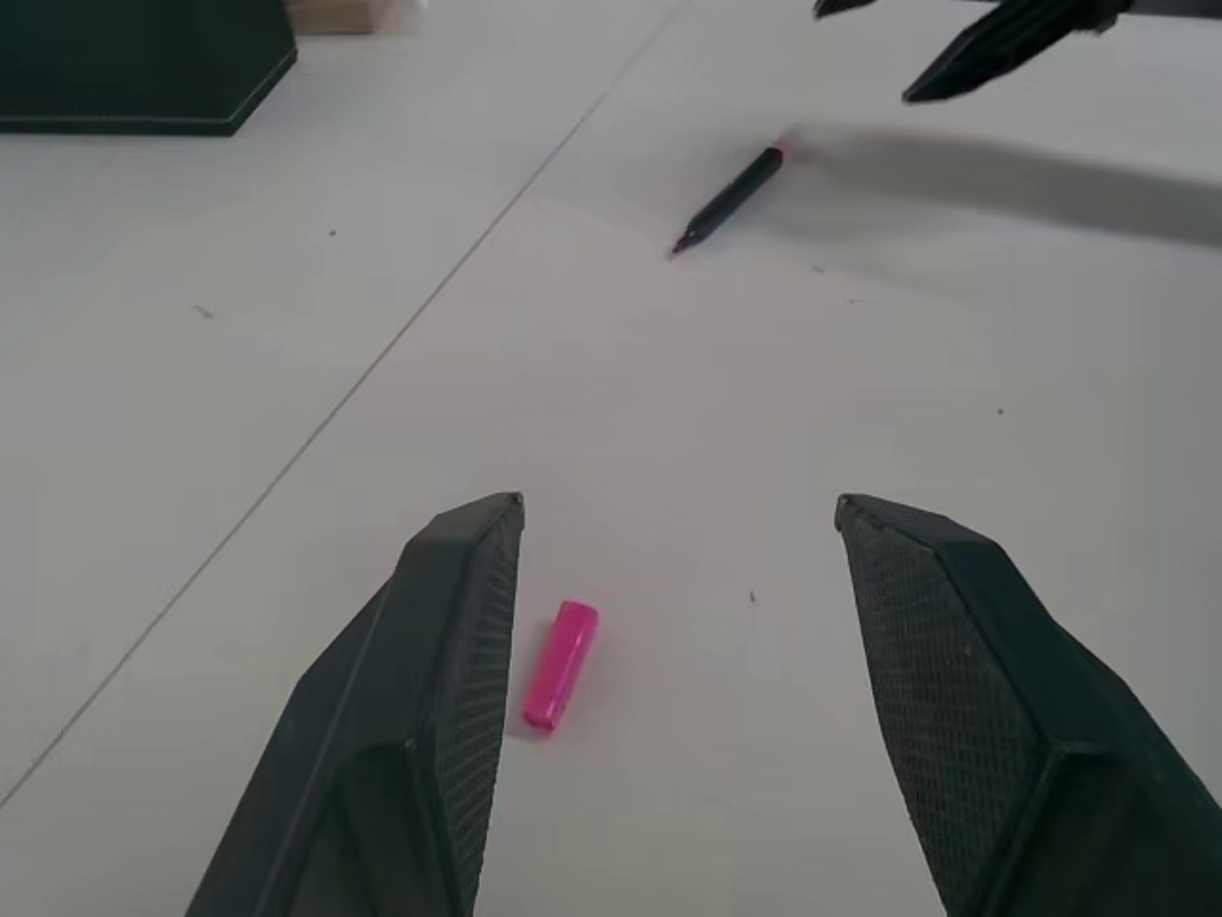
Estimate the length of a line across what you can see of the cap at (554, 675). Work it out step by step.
Physical size ≈ 3.4 cm
Edges: (533, 727), (584, 603)
Size in pixels = √((584 − 533)² + (727 − 603)²) = 134 px
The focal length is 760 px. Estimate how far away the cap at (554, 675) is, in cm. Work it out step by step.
Distance from the camera = focal length × physical size / size in pixels = 760 × 3.4 / 134 = 19.3 cm
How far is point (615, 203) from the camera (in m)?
0.35
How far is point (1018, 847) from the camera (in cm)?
6.2
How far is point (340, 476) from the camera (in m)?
0.24
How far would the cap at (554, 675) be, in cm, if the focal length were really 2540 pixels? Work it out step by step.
Distance from the camera = focal length × physical size / size in pixels = 2540 × 3.4 / 134 = 64.4 cm
